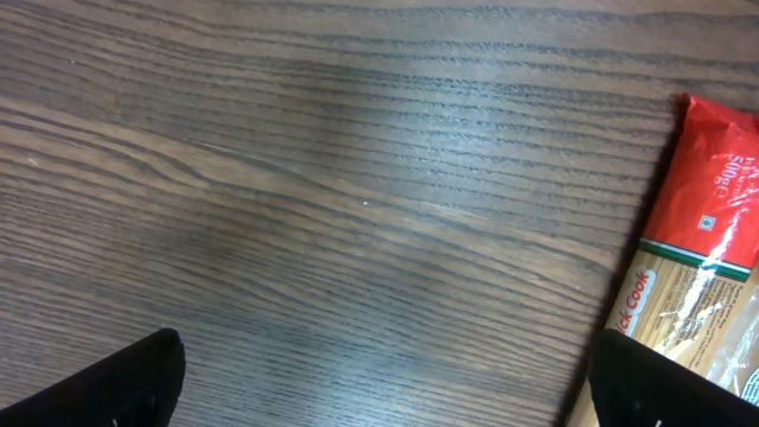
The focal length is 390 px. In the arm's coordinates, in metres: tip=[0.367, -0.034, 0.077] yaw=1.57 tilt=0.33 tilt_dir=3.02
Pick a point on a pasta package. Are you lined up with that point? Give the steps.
Pasta package: at (689, 285)
Going straight down, the gripper lands at: (372, 263)
Error right in the picture: about 0.138 m
Error up in the picture: about -0.005 m
Picture right, in the arm's axes = (cos(yaw), sin(yaw)) = (cos(1.57), sin(1.57)) = (0.001, 1.000)
Picture up, in the arm's axes = (-sin(yaw), cos(yaw)) = (-1.000, 0.001)
Move = error right * picture right + error up * picture up = 0.138 * (0.001, 1.000) + (-0.005) * (-1.000, 0.001) = (0.005, 0.138) m
Goal = tip + move = (0.367, -0.034) + (0.005, 0.138) = (0.372, 0.104) m
Length of the move = sqrt(0.005^2 + 0.138^2) = 0.138 m
Lined up (within 0.02 m)? 0.138 >= 0.02, so no
